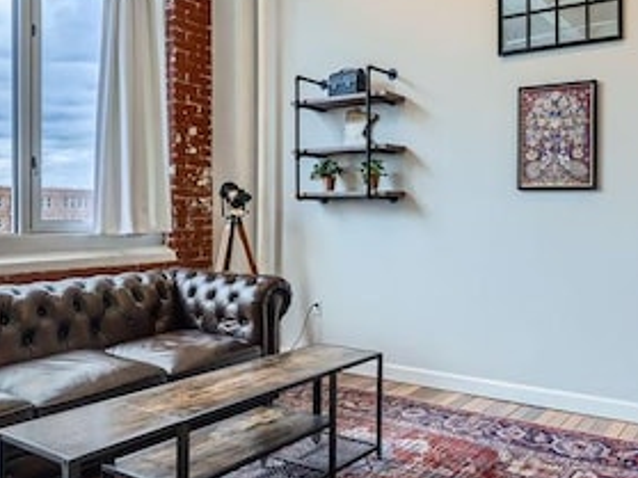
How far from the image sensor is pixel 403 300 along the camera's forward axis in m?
4.13

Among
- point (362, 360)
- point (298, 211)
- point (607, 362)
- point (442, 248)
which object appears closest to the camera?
point (362, 360)

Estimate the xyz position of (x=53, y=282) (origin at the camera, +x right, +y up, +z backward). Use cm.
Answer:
(-140, -23, -377)

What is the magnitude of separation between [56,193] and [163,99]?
0.92 metres

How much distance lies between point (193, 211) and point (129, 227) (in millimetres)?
583

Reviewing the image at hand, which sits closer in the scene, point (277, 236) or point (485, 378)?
point (485, 378)

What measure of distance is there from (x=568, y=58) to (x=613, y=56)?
250 mm

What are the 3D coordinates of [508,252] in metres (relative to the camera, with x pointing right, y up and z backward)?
(1.12, -0.08, -3.64)

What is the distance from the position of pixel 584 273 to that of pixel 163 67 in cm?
309

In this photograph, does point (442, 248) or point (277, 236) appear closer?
point (442, 248)

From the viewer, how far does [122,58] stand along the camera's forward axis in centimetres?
431

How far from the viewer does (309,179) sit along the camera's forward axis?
4557mm

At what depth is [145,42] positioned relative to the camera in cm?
443

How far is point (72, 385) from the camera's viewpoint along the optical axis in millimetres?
2776

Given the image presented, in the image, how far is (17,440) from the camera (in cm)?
193

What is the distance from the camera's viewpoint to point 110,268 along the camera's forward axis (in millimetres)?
4226

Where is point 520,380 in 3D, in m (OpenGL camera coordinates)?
(1.18, -0.82, -3.62)

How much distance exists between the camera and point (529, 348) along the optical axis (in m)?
3.58

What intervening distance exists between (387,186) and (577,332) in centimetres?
149

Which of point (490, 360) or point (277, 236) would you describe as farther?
point (277, 236)

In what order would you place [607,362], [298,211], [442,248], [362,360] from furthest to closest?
[298,211]
[442,248]
[607,362]
[362,360]

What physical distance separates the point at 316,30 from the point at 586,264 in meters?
2.43

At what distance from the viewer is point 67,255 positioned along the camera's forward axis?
4.13 metres
